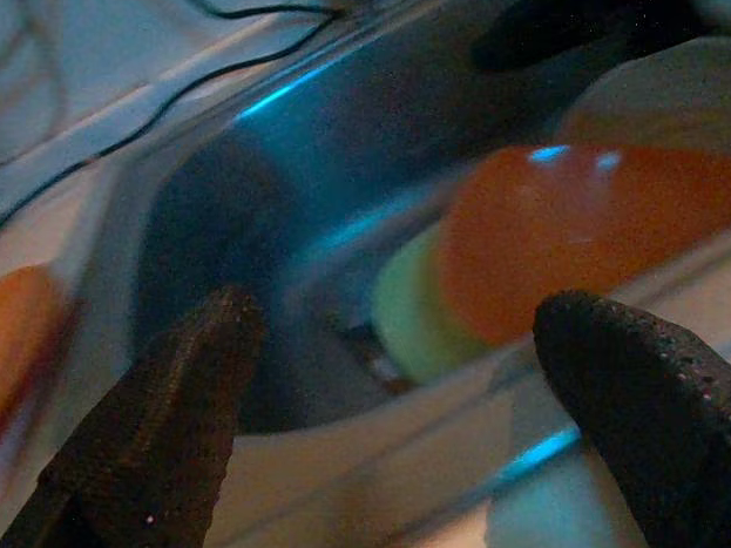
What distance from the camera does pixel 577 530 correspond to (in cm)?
9.1

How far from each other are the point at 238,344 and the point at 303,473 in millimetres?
48

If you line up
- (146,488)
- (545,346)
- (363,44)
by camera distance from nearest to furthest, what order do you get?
1. (146,488)
2. (545,346)
3. (363,44)

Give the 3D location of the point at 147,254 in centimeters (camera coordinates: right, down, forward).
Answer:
(-13.7, -1.2, 29.6)

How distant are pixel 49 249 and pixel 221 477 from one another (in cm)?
33.7

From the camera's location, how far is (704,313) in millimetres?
103

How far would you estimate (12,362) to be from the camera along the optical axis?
0.718 feet

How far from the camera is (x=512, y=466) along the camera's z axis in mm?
102

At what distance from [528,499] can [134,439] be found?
0.078m

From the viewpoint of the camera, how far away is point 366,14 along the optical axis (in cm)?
42.3

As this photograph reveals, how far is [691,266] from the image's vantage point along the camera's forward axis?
4.40 inches

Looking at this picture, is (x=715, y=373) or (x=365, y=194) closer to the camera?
(x=715, y=373)

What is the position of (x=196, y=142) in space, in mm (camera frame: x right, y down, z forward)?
(-140, -109, 392)

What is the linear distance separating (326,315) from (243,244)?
0.313 ft

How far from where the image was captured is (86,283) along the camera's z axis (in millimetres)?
271

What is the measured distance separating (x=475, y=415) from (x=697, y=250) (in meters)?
0.070

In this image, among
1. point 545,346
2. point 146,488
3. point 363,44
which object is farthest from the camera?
point 363,44

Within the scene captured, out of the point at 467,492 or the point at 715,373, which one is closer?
the point at 715,373

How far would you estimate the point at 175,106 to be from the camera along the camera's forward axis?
0.469 metres

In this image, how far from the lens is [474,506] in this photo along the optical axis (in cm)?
10.0

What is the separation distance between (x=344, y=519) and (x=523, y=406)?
0.159 feet

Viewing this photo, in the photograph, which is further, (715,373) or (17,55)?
(17,55)

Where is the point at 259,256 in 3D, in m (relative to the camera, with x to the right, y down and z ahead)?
(-0.094, -0.015, 0.422)
